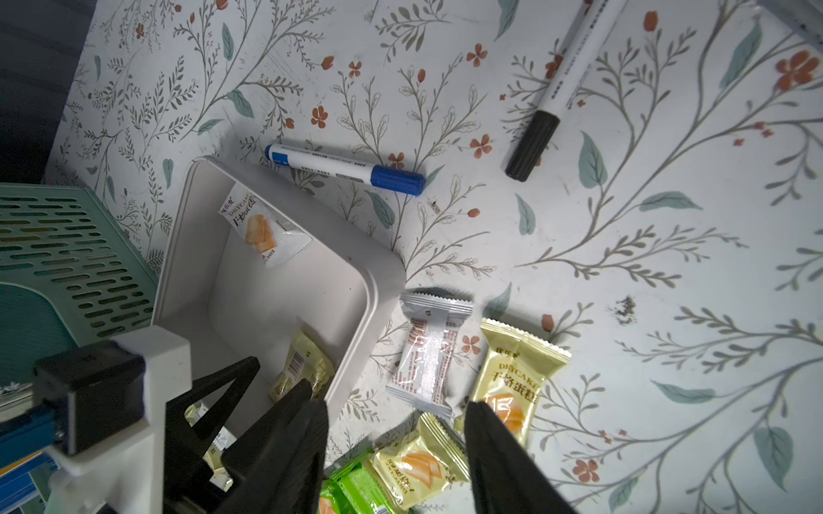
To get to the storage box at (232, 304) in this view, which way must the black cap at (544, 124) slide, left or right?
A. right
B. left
B
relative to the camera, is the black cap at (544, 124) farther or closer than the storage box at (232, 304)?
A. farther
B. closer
B
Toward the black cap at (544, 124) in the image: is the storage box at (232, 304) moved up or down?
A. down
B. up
B
